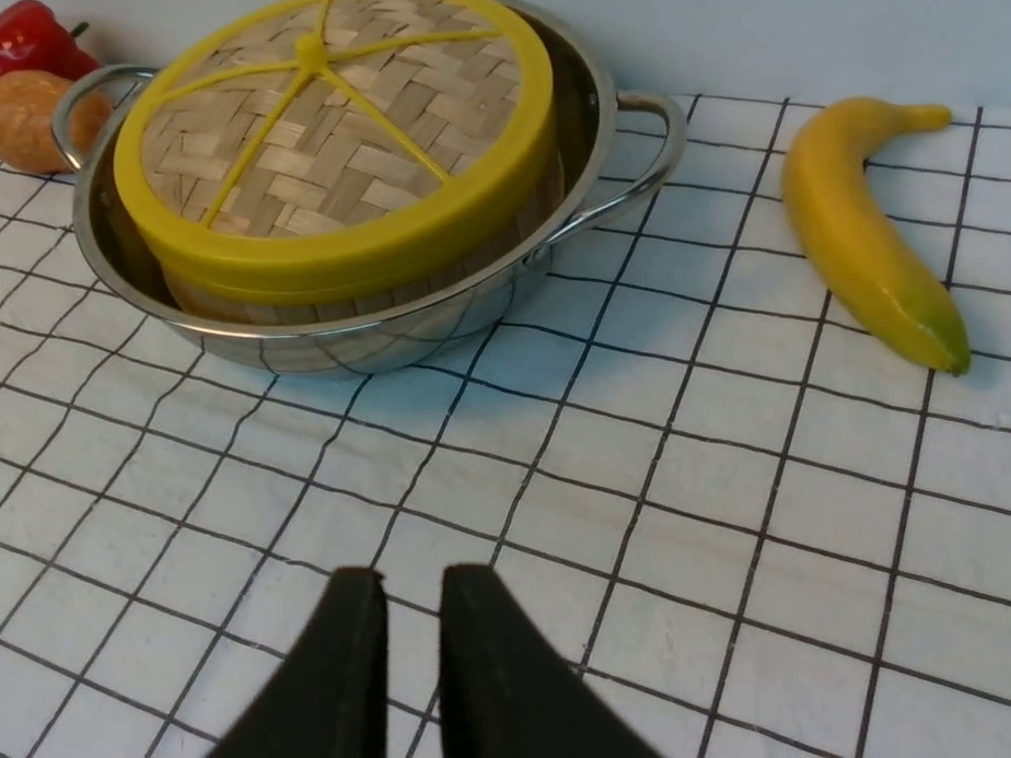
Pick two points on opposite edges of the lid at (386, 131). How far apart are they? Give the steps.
Actual size ≈ 21.2 cm
Opposite edges: (120, 193), (550, 94)
Apparent size = √((550 − 120)² + (193 − 94)²) = 441 px
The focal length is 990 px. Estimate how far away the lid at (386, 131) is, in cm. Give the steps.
Distance from the camera = focal length × actual size / apparent size = 990 × 21.2 / 441 = 47.6 cm
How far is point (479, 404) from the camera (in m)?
0.47
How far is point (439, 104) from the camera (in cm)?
45.5
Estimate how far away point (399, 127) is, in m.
0.45
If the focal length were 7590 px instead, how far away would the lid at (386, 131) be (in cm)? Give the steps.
Distance from the camera = focal length × actual size / apparent size = 7590 × 21.2 / 441 = 364.9 cm
